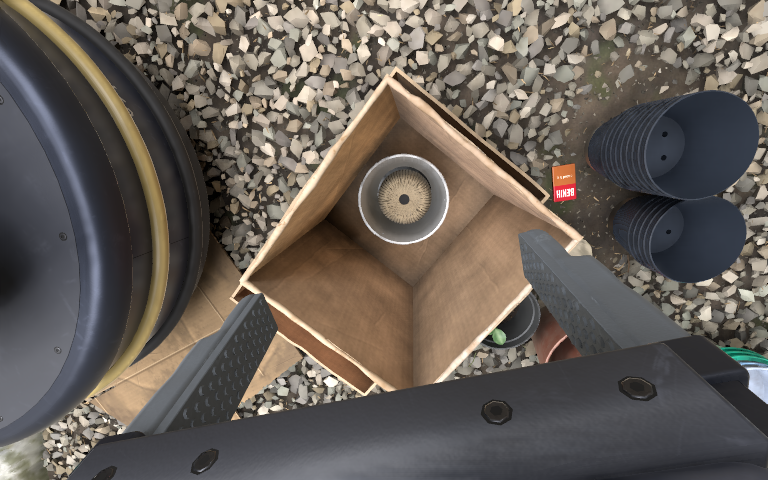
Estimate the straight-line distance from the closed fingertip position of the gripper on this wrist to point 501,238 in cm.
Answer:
28.5

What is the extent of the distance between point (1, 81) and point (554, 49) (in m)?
0.637

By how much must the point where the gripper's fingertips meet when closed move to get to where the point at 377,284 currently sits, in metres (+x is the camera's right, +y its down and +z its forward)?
(-0.012, 0.043, 0.346)

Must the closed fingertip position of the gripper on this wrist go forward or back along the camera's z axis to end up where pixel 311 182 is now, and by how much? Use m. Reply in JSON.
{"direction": "forward", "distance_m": 0.122}

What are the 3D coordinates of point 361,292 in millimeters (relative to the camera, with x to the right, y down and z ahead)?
(-28, 65, 442)

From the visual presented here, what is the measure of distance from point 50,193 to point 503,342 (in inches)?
23.05

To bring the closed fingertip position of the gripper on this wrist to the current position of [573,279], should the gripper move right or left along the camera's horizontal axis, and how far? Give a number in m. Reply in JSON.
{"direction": "right", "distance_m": 0.053}

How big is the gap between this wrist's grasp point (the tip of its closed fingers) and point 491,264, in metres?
0.254

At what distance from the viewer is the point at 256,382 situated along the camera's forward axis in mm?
675

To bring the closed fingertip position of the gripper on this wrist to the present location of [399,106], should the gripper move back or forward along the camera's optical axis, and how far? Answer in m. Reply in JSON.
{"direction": "forward", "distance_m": 0.226}

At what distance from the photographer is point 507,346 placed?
0.559 metres

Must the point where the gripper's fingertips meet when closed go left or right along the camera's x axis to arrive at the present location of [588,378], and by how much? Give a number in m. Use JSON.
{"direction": "right", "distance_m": 0.030}

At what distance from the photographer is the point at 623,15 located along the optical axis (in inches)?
19.60

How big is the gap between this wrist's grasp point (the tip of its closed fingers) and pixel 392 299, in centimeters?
34.4

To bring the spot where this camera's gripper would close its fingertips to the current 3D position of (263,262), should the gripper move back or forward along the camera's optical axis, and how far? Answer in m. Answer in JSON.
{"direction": "forward", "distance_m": 0.174}

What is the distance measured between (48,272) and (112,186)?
0.354 ft

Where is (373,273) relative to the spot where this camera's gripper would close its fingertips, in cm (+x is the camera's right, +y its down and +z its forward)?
(-1.8, 3.0, 37.1)

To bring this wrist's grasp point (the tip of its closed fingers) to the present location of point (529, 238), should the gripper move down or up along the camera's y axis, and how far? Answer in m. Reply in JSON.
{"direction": "up", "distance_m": 0.020}

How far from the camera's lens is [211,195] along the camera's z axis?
2.003 feet

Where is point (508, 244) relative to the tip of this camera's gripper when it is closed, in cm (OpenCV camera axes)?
(12.9, -1.4, 22.5)
